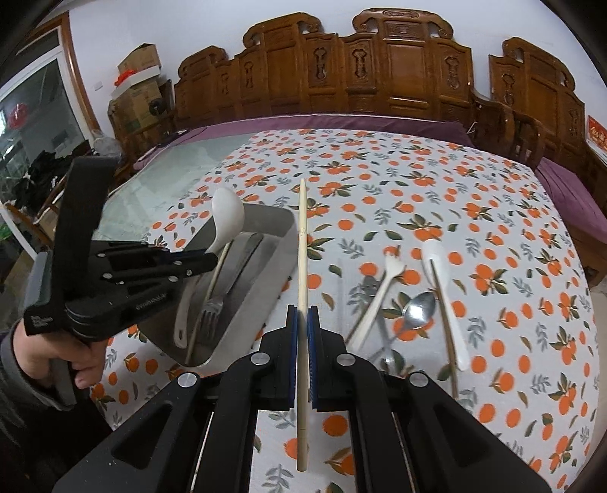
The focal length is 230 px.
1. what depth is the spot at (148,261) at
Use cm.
17.8 centimeters
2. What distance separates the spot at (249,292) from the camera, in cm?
20.4 centimeters
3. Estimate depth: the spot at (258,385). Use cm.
7.0 centimeters
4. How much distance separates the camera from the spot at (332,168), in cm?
43.4 centimeters
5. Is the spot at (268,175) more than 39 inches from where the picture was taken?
no
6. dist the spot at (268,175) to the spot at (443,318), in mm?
407 millimeters
